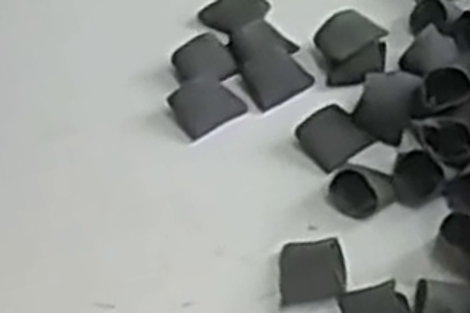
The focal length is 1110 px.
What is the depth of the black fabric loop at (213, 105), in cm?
73.6
